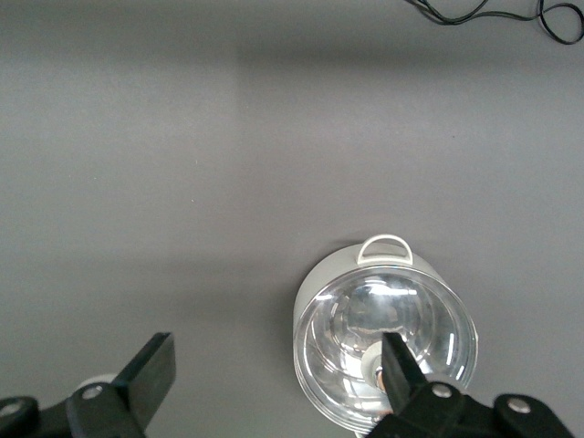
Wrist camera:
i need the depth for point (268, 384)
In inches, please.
Roughly 24.2 in
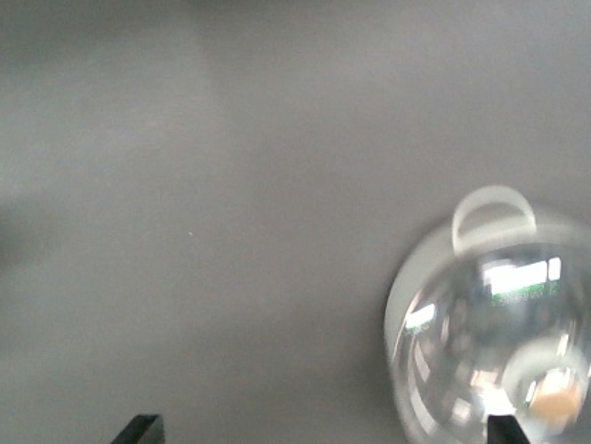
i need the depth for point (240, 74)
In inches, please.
Roughly 22.2 in
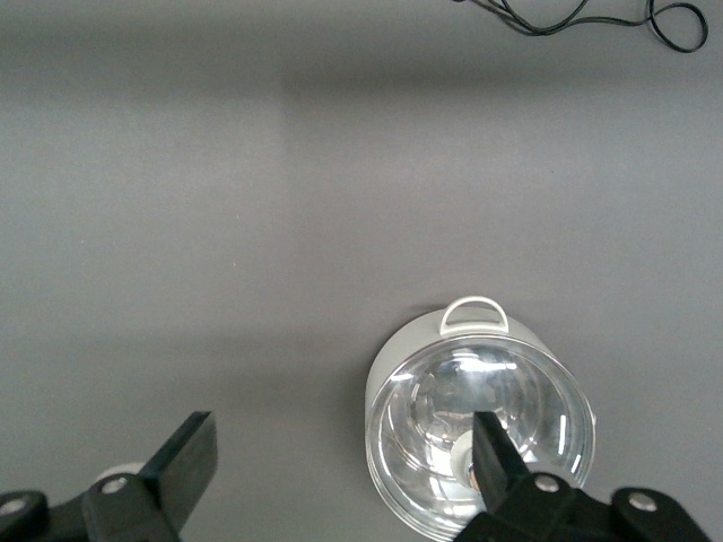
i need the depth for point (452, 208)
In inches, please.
Roughly 21.8 in
